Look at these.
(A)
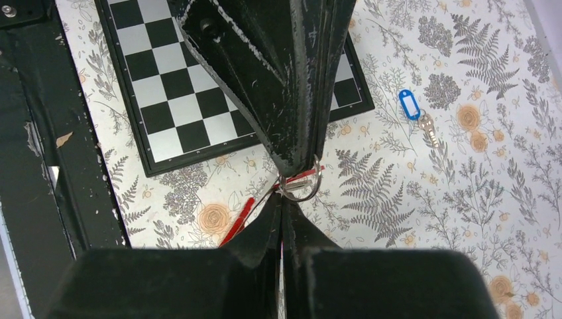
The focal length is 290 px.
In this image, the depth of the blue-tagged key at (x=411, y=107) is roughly 43.1 centimetres.
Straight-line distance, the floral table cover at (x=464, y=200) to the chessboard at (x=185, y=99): 42.7 centimetres.
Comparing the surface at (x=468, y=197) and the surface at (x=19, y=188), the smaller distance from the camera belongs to the surface at (x=19, y=188).
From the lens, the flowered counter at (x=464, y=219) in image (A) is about 42.8 centimetres away.
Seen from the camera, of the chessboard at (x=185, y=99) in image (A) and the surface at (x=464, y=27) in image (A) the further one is the surface at (x=464, y=27) in image (A).
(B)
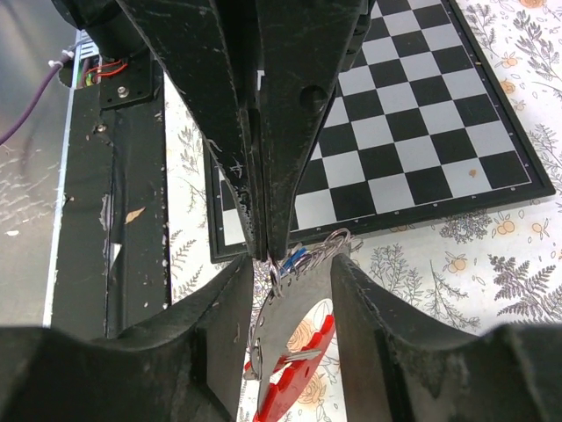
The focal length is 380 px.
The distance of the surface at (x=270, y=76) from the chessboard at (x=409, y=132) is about 31.1 centimetres.
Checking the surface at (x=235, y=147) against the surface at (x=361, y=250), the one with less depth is the surface at (x=235, y=147).
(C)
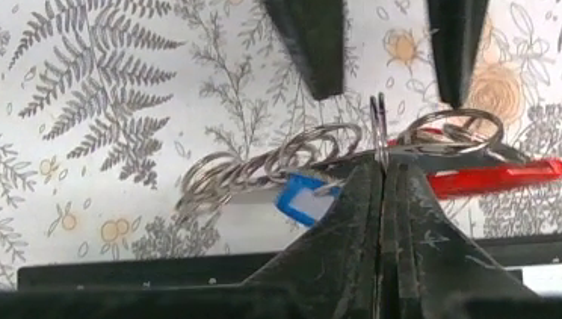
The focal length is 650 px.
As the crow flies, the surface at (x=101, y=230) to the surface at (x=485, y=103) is 22.7 centimetres.
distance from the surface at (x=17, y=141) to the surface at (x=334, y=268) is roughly 35.4 centimetres
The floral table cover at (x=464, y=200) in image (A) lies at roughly 43.1 centimetres from the camera.
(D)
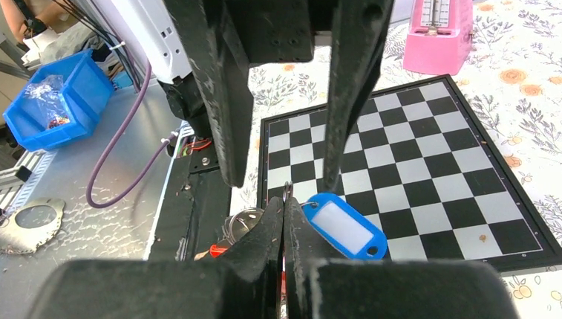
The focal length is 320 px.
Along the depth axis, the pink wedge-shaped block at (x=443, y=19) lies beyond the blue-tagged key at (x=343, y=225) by 33.5 centimetres.
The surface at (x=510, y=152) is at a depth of 40.6 centimetres.
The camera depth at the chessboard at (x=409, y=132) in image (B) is 37.6 centimetres.
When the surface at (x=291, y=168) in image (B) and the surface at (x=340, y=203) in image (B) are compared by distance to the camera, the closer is the surface at (x=291, y=168) in image (B).
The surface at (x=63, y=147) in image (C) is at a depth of 39.7 centimetres.
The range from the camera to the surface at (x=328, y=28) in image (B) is 8.3 centimetres.
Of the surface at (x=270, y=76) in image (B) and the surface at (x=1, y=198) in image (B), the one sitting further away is the surface at (x=1, y=198) in image (B).
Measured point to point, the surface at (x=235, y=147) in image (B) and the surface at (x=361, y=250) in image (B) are 26.0 centimetres apart.
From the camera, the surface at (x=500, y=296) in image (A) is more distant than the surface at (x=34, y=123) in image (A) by 6.8 centimetres.
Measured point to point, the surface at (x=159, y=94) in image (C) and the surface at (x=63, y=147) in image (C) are 6.2 centimetres apart.
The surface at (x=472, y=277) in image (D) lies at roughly 3.2 centimetres from the camera.
